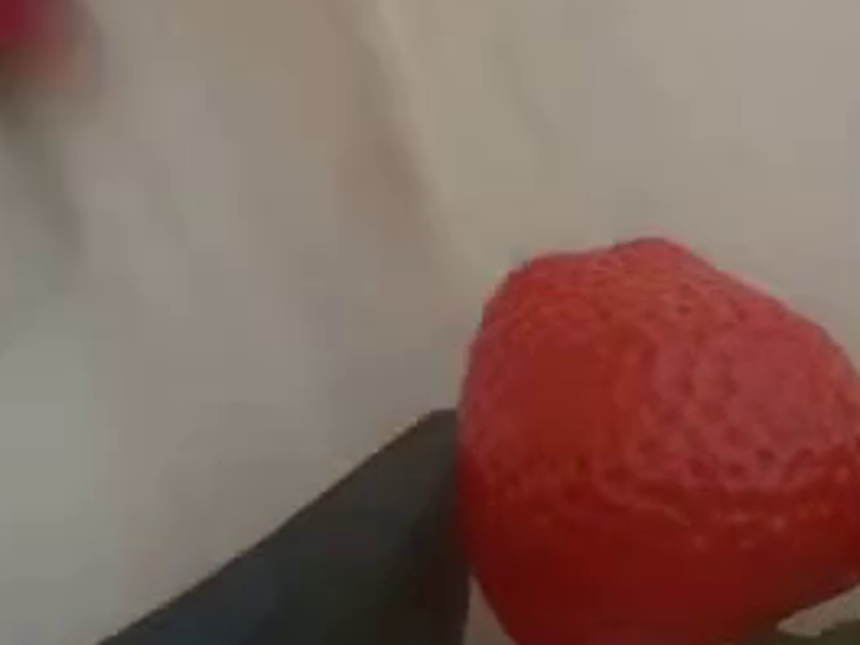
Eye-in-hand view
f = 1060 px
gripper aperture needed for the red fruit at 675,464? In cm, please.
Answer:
3.6
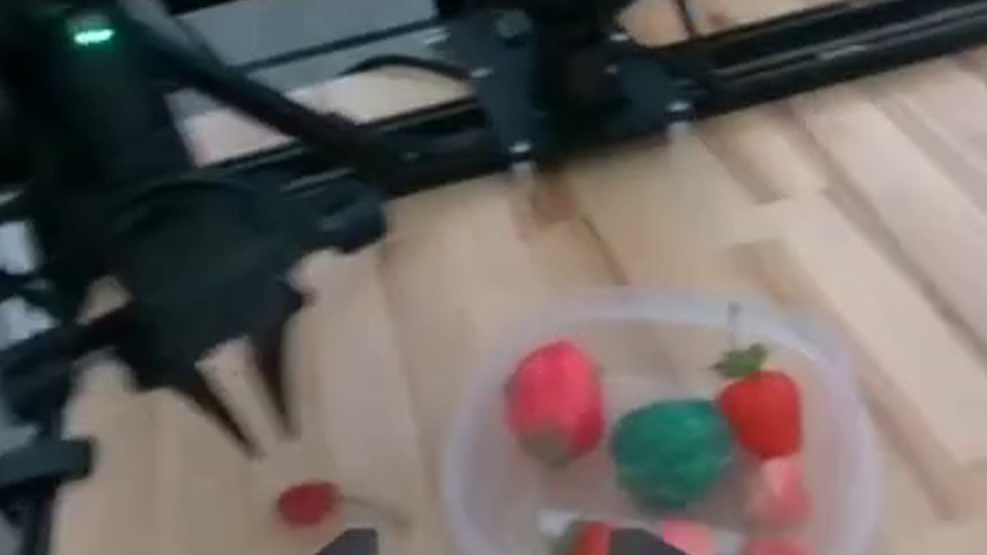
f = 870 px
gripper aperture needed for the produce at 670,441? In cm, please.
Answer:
5.2
